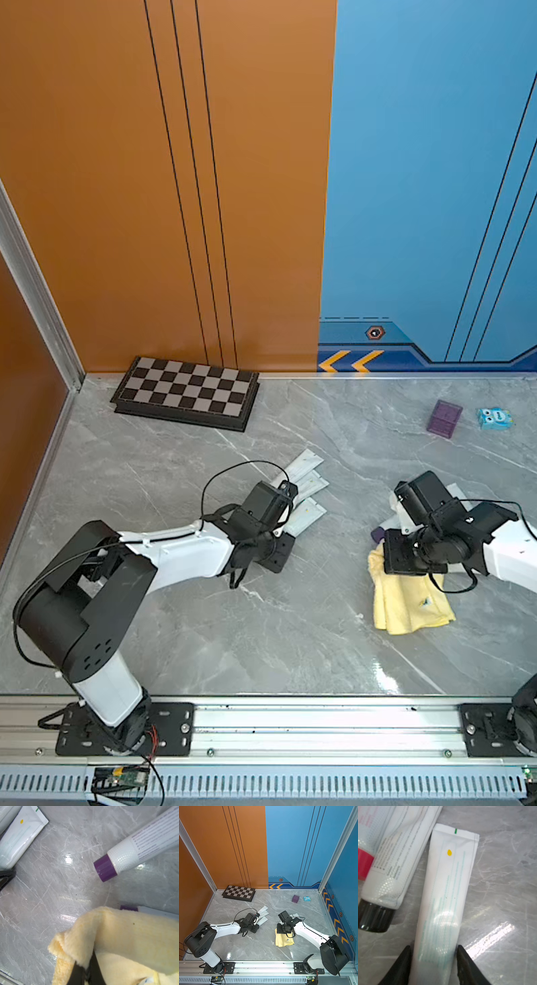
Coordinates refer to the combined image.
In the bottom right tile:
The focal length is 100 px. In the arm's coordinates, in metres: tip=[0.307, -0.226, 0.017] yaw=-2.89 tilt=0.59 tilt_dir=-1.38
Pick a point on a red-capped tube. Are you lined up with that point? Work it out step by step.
Red-capped tube: at (361, 826)
Spot straight below the gripper: (435, 950)
Offset right in the picture ≈ -0.059 m
Offset up in the picture ≈ 0.099 m
Picture right, in the arm's axes = (cos(yaw), sin(yaw)) = (cos(-2.89), sin(-2.89)) = (-0.969, -0.249)
Picture up, in the arm's axes = (-sin(yaw), cos(yaw)) = (0.249, -0.969)
Move = offset right × picture right + offset up × picture up = -0.059 × (-0.969, -0.249) + 0.099 × (0.249, -0.969) = (0.082, -0.081) m
Goal = tip + move = (0.307, -0.226) + (0.082, -0.081) = (0.389, -0.307) m
Distance to move = √(0.082² + (-0.081)²) = 0.115 m
Lined up (within 0.02 m)? 0.115 ≥ 0.02, so no
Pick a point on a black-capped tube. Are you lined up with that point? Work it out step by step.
Black-capped tube: at (390, 860)
Spot straight below the gripper: (435, 950)
Offset right in the picture ≈ -0.036 m
Offset up in the picture ≈ 0.073 m
Picture right, in the arm's axes = (cos(yaw), sin(yaw)) = (cos(-2.89), sin(-2.89)) = (-0.969, -0.249)
Picture up, in the arm's axes = (-sin(yaw), cos(yaw)) = (0.249, -0.969)
Move = offset right × picture right + offset up × picture up = -0.036 × (-0.969, -0.249) + 0.073 × (0.249, -0.969) = (0.053, -0.062) m
Goal = tip + move = (0.307, -0.226) + (0.053, -0.062) = (0.360, -0.288) m
Distance to move = √(0.053² + (-0.062)²) = 0.082 m
Lined up (within 0.02 m)? 0.082 ≥ 0.02, so no
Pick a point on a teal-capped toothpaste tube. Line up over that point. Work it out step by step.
Teal-capped toothpaste tube: at (441, 898)
Spot straight below the gripper: (435, 950)
Offset right in the picture ≈ 0.005 m
Offset up in the picture ≈ 0.045 m
Picture right, in the arm's axes = (cos(yaw), sin(yaw)) = (cos(-2.89), sin(-2.89)) = (-0.969, -0.249)
Picture up, in the arm's axes = (-sin(yaw), cos(yaw)) = (0.249, -0.969)
Move = offset right × picture right + offset up × picture up = 0.005 × (-0.969, -0.249) + 0.045 × (0.249, -0.969) = (0.006, -0.045) m
Goal = tip + move = (0.307, -0.226) + (0.006, -0.045) = (0.313, -0.271) m
Distance to move = √(0.006² + (-0.045)²) = 0.045 m
Lined up before the move (within 0.02 m)? 0.045 ≥ 0.02, so no
